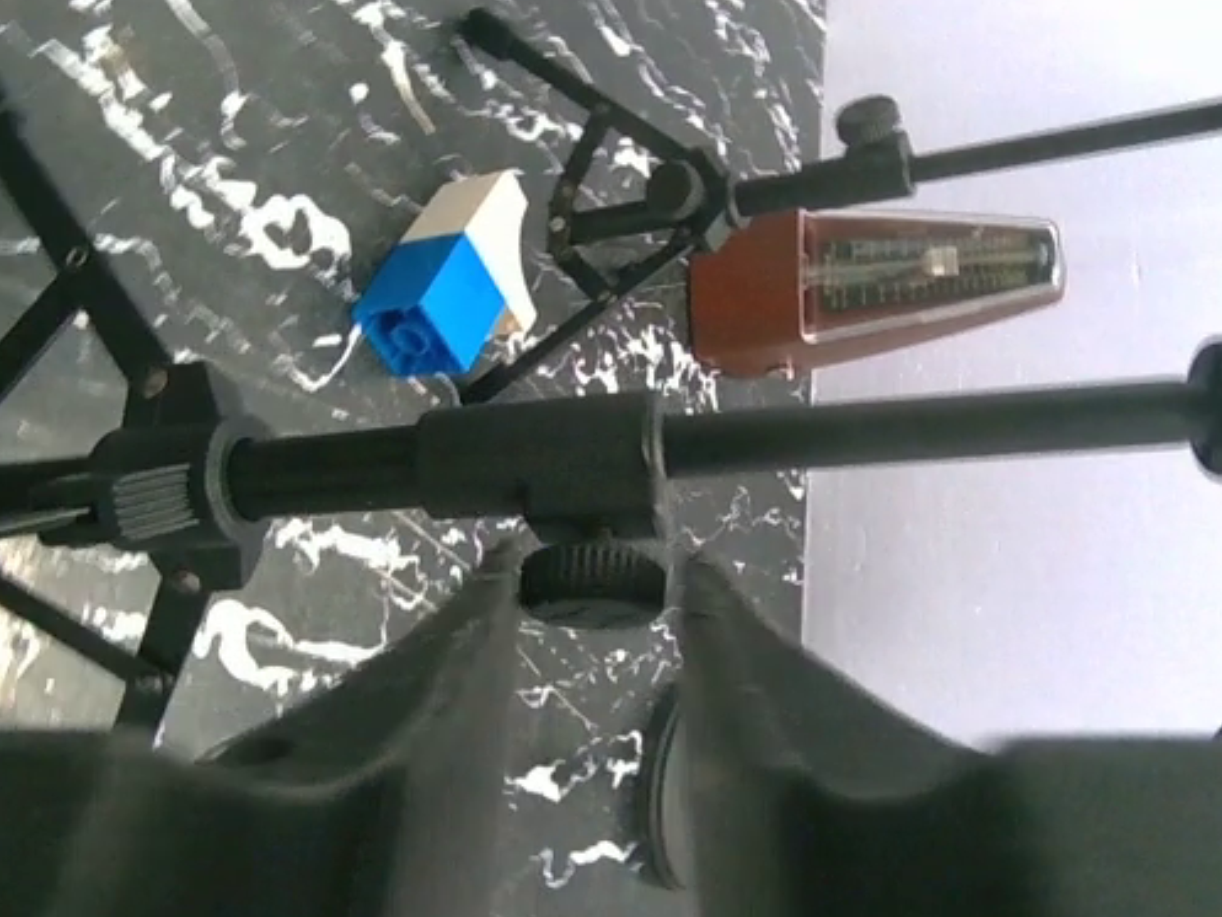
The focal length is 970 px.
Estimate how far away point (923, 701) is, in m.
0.678
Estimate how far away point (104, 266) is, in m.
0.190
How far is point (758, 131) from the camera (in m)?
0.687
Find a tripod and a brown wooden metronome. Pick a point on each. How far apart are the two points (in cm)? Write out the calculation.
Tripod: pixel (692, 205), depth ≈ 36.4 cm
Brown wooden metronome: pixel (807, 291), depth ≈ 55.2 cm
Difference in the image plane ≈ 8.2 cm
Depth difference = 55.2 - 36.4 = 18.8 cm
Distance = √(difference in the image plane² + depth difference²) = √(8.2² + 18.8²) = 20.5 cm
